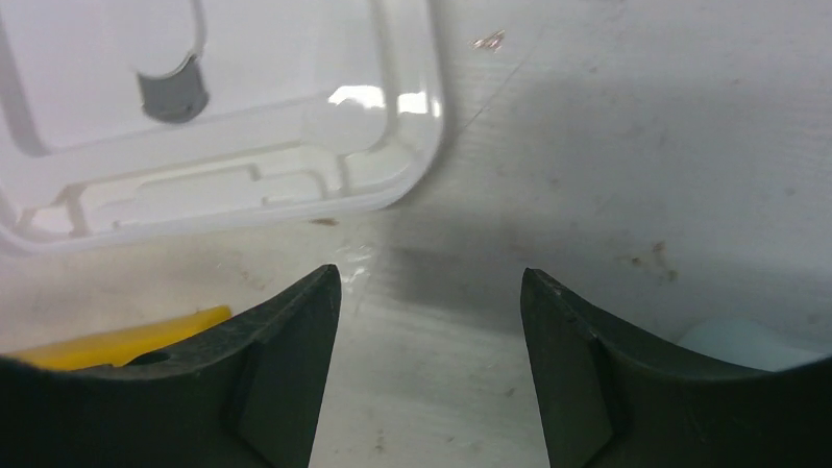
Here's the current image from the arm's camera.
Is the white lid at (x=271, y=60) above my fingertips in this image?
yes
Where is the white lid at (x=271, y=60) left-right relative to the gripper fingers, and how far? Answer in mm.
left: 59 mm
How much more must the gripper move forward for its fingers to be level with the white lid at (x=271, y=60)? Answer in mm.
approx. 71 mm
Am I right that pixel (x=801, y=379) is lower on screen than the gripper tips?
yes
